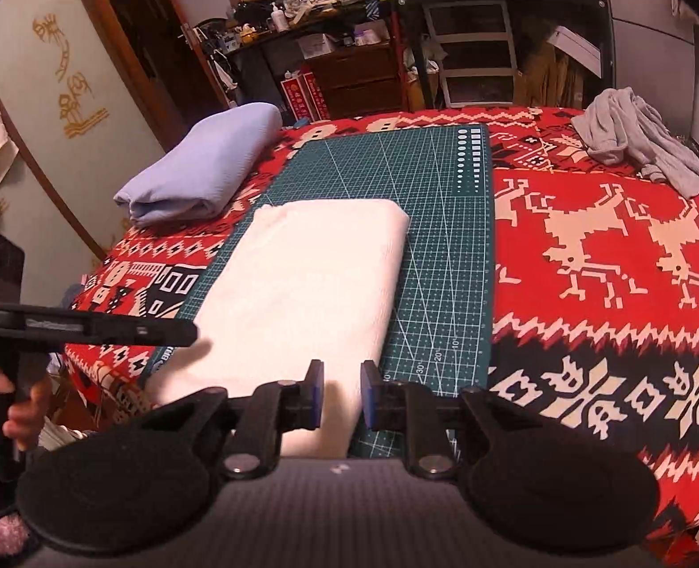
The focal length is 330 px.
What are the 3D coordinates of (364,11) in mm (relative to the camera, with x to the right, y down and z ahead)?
(90, -1375, 1241)

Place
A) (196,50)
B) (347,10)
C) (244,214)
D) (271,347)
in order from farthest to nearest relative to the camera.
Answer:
(196,50), (347,10), (244,214), (271,347)

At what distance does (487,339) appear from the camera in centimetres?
20.2

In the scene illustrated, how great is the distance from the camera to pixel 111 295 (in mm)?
399

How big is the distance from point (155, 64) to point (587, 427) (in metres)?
3.050

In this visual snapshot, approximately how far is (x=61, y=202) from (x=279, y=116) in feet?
3.916

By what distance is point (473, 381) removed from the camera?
0.610ft

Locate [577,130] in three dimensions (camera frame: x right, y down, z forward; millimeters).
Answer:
(314, -210, 333)

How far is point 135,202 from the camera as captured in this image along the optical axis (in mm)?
406

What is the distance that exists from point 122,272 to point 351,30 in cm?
171.8

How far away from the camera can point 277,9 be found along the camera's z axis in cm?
134.4

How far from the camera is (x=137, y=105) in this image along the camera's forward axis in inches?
49.70

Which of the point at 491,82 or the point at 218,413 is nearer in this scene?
the point at 218,413

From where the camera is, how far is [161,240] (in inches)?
17.79

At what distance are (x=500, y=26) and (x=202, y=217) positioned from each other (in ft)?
5.780

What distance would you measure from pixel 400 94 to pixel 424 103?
136mm

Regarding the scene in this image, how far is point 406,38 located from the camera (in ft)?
4.137

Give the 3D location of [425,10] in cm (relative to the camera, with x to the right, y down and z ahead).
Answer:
(41.7, -144.5, 126.2)

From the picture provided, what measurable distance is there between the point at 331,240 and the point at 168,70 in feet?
9.009

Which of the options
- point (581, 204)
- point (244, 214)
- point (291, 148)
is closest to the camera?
point (581, 204)

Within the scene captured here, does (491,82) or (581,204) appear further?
(491,82)

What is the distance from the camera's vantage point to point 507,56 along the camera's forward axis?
1294 millimetres
